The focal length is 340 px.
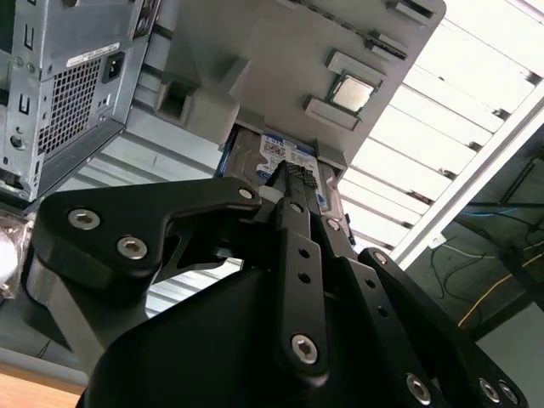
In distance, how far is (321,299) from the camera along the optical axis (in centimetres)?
7.9

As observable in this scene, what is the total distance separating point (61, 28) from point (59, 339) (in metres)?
0.168

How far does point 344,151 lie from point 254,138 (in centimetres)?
11.0

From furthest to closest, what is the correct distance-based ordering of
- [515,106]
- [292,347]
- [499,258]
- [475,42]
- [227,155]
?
1. [499,258]
2. [515,106]
3. [475,42]
4. [227,155]
5. [292,347]

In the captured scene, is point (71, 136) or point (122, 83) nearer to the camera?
point (71, 136)

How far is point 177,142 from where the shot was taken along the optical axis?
381mm

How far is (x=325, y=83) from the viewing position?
0.331m

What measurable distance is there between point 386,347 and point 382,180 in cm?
34.7

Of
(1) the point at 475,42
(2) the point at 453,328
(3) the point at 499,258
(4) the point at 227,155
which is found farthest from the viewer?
(3) the point at 499,258

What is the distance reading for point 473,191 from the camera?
1.301ft

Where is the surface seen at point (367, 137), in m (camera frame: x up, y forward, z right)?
(0.071, 0.367, 0.106)

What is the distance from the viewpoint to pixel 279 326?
0.065 m

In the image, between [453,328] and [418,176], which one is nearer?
[453,328]

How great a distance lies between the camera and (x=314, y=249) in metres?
0.099

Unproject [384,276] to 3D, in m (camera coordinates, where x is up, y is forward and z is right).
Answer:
(-0.024, 0.110, 0.037)

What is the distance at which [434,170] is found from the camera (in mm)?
389

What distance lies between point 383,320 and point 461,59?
333 mm

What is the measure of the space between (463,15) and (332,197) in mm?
208

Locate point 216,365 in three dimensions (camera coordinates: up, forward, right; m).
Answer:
(-0.029, 0.060, -0.010)

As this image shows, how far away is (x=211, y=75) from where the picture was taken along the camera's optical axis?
13.12 inches

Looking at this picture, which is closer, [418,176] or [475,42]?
[475,42]

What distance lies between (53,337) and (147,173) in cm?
34.4

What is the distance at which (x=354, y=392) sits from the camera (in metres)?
0.066
